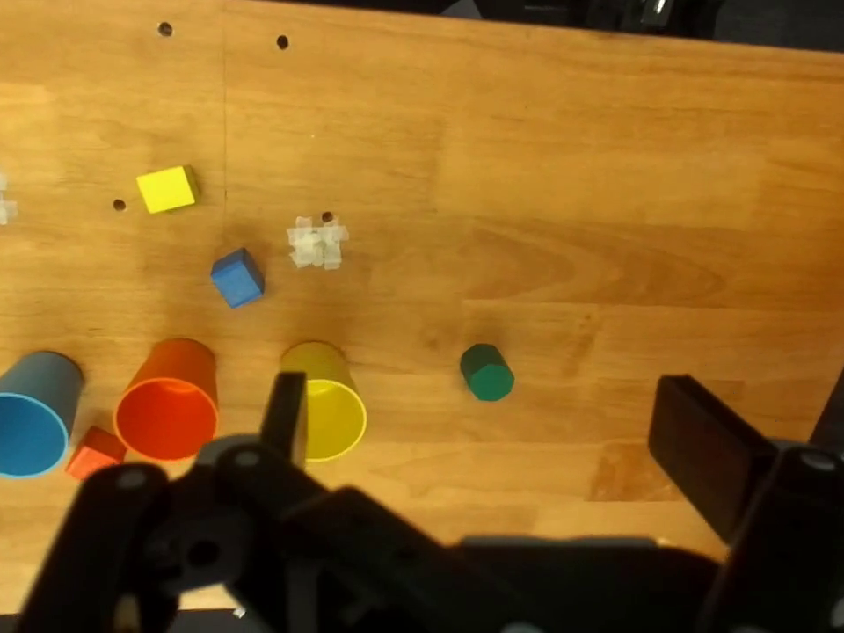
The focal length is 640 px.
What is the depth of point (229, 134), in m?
0.479
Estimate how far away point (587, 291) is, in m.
0.565
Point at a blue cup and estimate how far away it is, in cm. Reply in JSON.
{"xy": [15, 433], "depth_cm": 51.6}
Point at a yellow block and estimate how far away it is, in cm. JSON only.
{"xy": [168, 188], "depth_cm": 46.5}
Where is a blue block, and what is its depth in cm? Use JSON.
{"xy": [238, 280], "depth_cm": 49.9}
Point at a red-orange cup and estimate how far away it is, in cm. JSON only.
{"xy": [168, 417], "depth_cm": 53.6}
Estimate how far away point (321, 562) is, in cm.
9.0
